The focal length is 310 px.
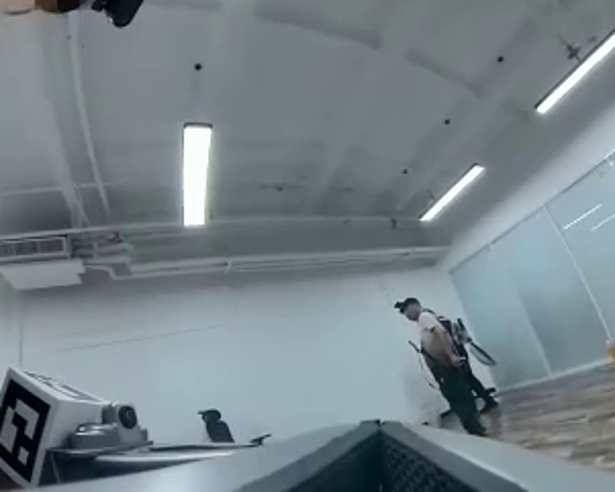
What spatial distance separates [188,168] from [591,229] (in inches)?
186.50

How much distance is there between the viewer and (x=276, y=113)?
347.7 centimetres

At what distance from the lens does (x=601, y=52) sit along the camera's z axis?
1.914 meters

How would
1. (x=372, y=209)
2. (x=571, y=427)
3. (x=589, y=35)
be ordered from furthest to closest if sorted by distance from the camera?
(x=372, y=209) > (x=589, y=35) > (x=571, y=427)

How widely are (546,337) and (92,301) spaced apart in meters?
6.391

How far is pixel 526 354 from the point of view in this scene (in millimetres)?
3891

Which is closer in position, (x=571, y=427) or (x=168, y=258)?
(x=571, y=427)

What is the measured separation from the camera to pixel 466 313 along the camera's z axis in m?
5.080

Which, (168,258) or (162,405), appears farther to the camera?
(168,258)

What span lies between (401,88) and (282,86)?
1396mm

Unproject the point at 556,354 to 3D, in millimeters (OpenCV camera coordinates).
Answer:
(3632, 1567, 3420)

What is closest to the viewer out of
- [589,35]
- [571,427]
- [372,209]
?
[571,427]

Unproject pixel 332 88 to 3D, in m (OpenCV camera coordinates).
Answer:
(0.219, -1.757, 3.316)

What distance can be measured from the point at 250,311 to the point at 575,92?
5.542 m

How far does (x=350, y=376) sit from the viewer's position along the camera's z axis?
13.663 feet

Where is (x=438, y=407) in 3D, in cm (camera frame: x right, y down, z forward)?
(202.1, 259.9, 421.4)

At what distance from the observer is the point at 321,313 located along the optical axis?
459.3cm

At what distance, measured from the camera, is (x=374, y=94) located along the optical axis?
336.9 cm

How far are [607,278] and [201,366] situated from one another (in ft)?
17.781

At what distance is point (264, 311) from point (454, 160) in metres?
3.791

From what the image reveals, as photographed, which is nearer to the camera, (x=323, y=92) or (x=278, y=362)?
(x=323, y=92)

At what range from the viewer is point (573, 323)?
3223 millimetres

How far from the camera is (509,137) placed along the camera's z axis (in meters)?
4.168
